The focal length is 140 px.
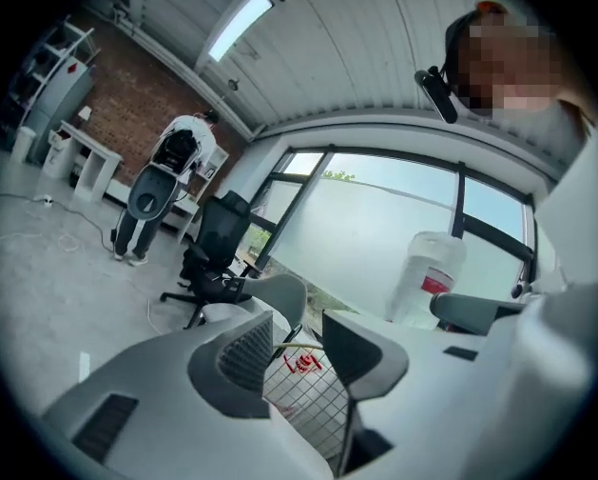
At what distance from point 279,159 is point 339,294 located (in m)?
2.28

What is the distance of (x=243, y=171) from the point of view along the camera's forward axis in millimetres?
2279

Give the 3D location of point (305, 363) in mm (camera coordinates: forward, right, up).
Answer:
(553, 32, -579)

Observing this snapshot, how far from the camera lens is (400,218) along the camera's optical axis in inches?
44.83

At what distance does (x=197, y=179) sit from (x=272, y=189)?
1.46 m

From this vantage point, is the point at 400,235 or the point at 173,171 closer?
the point at 173,171

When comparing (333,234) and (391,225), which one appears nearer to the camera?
(391,225)

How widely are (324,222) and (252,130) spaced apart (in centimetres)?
269.8

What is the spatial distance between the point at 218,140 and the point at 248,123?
81.2cm

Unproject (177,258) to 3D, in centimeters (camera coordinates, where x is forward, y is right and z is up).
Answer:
(156.1, -161.2, -24.9)

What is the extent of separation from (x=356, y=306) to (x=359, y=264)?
361 mm

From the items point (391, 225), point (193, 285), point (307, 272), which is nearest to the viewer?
point (193, 285)

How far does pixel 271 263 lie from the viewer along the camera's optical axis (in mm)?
1707

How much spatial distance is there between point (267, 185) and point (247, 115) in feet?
5.47

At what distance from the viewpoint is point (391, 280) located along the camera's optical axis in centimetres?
102.7

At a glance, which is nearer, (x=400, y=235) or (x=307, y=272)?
(x=400, y=235)

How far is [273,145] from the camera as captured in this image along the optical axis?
7.017ft

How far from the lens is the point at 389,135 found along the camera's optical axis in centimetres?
119.4

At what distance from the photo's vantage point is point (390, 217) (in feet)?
3.91

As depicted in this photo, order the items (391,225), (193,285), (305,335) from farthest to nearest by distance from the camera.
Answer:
1. (391,225)
2. (305,335)
3. (193,285)

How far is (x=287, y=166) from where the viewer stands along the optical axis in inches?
91.19

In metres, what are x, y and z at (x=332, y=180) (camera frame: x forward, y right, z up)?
(1.675, 0.411, 0.735)

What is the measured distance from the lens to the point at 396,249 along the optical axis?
1.08 m
